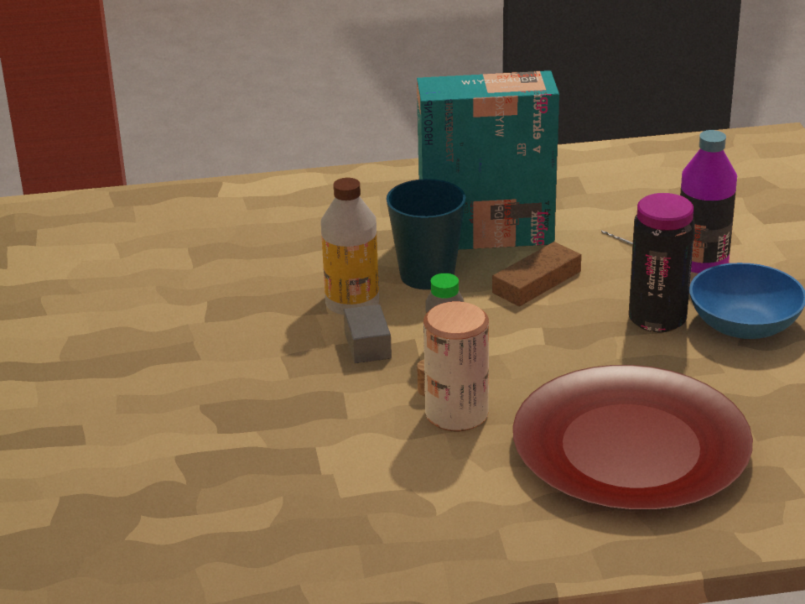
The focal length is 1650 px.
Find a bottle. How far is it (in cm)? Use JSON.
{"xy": [710, 200], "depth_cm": 189.1}
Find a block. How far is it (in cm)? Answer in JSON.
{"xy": [367, 334], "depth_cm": 179.3}
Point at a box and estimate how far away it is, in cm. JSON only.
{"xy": [494, 153], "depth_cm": 193.5}
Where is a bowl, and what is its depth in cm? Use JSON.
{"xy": [747, 299], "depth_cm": 188.0}
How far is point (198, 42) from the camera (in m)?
4.611
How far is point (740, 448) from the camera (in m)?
1.635
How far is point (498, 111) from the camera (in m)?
1.906
